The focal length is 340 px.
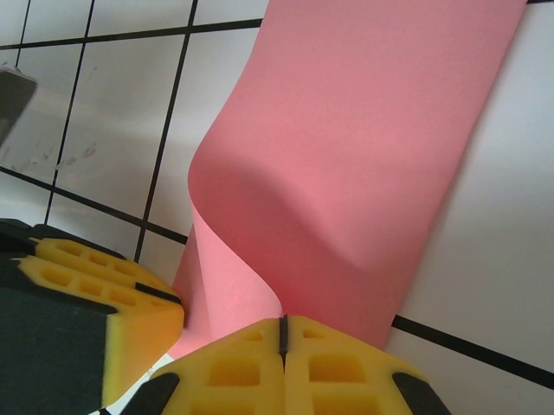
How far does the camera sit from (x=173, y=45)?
0.571ft

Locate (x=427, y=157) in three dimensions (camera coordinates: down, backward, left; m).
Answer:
(-0.016, -0.105, -0.046)

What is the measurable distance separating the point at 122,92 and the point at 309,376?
189 millimetres

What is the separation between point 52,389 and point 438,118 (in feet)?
0.48

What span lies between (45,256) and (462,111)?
15.4 cm

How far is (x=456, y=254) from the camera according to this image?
3.89 inches

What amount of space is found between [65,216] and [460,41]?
22.7cm

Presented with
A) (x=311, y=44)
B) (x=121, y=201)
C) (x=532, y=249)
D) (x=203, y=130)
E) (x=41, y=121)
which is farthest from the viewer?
(x=41, y=121)

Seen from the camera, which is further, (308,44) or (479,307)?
(308,44)

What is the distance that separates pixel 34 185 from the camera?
24.0 cm

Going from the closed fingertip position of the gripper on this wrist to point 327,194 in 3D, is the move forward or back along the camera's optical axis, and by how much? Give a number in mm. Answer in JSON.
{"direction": "forward", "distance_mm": 27}

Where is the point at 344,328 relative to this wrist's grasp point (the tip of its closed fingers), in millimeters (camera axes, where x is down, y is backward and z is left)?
(4, -19, -20)

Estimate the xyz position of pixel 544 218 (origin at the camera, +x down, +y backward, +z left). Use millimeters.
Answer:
(2, -89, -70)

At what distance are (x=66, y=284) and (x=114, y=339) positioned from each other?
0.03m

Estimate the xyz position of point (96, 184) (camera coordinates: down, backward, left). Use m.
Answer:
(-0.016, -0.199, 0.105)

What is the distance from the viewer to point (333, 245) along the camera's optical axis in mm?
117

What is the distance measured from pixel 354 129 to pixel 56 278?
0.12 meters

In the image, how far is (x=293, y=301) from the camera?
12.3cm

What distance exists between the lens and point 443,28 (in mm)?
106

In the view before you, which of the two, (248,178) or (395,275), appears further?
(248,178)

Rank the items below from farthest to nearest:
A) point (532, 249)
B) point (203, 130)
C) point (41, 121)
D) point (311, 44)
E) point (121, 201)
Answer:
point (41, 121)
point (121, 201)
point (203, 130)
point (311, 44)
point (532, 249)

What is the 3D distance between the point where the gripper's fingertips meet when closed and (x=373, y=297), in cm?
3.3

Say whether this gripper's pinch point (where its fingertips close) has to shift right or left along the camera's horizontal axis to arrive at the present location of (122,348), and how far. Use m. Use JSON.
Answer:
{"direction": "left", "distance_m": 0.054}

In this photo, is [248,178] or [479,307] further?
[248,178]

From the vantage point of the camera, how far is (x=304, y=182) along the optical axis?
4.92 inches

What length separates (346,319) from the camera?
0.11m

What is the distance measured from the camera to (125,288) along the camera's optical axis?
0.13 metres
